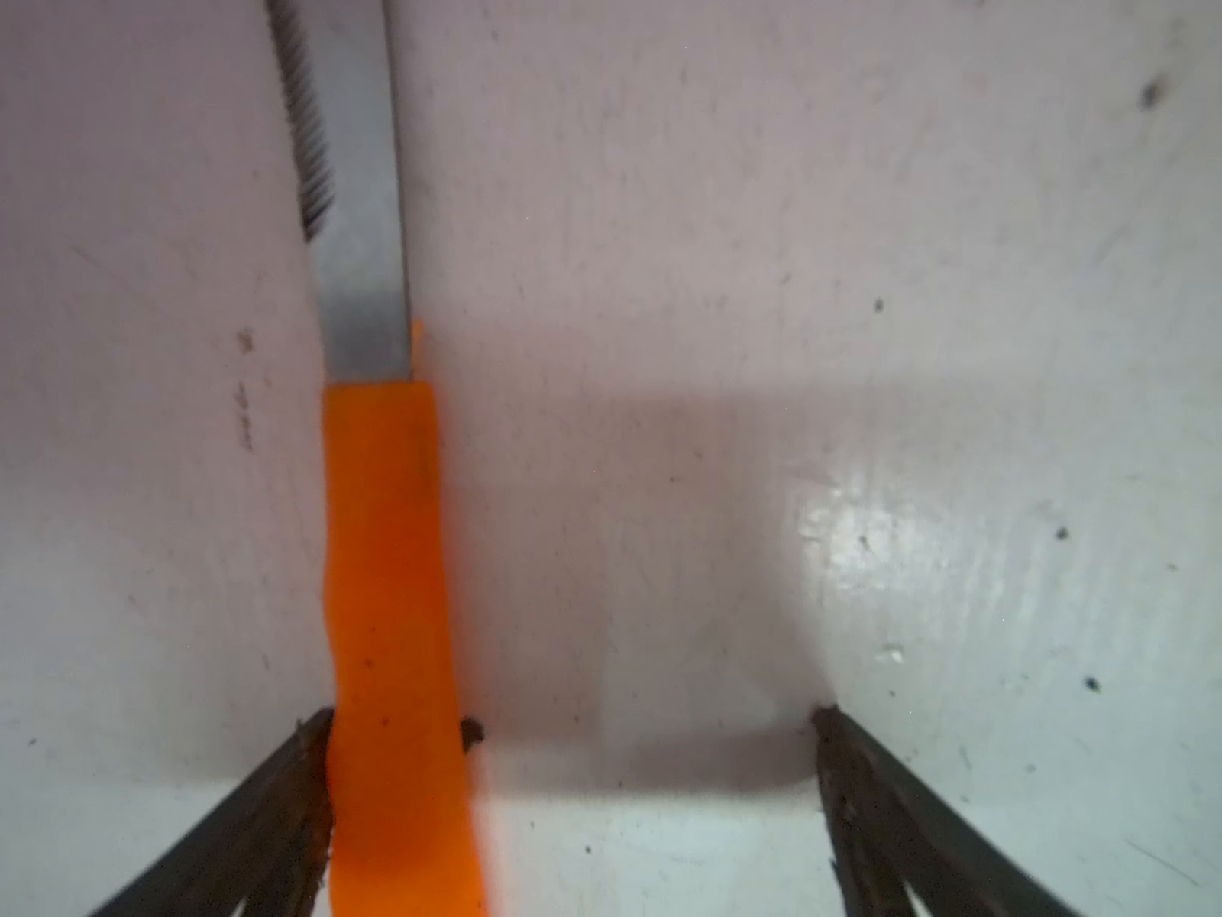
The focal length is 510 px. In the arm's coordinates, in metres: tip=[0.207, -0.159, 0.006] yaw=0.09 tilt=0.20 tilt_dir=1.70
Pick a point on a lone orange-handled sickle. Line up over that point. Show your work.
Lone orange-handled sickle: at (386, 555)
Where the gripper would land: (572, 737)
Offset right in the picture: about -0.029 m
Offset up in the picture: about 0.038 m
Picture right, in the arm's axes = (cos(yaw), sin(yaw)) = (cos(0.09), sin(0.09)) = (0.996, 0.090)
Picture up, in the arm's axes = (-sin(yaw), cos(yaw)) = (-0.090, 0.996)
Move = offset right * picture right + offset up * picture up = -0.029 * (0.996, 0.090) + 0.038 * (-0.090, 0.996) = (-0.032, 0.035) m
Goal = tip + move = (0.207, -0.159) + (-0.032, 0.035) = (0.175, -0.124) m
Length of the move = sqrt((-0.032)^2 + 0.035^2) = 0.047 m
Lined up before the move (within 0.02 m)? 0.047 >= 0.02, so no
